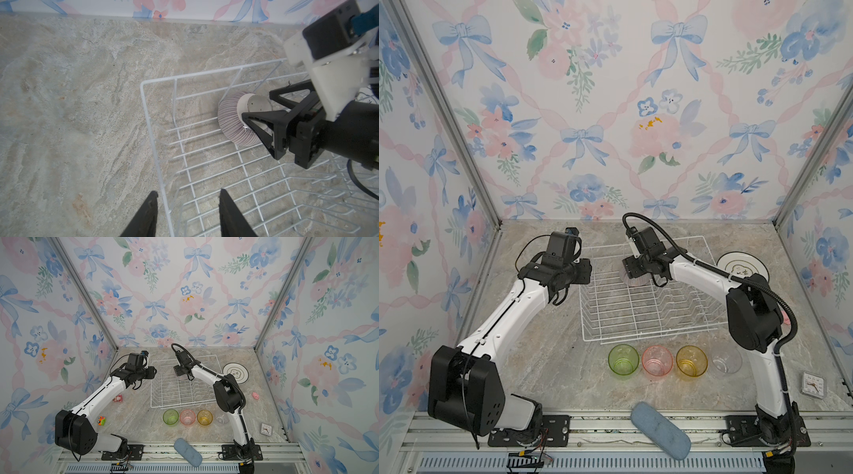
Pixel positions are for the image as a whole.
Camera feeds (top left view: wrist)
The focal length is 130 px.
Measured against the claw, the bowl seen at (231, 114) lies right.
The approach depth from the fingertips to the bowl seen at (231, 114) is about 16.3 centimeters.
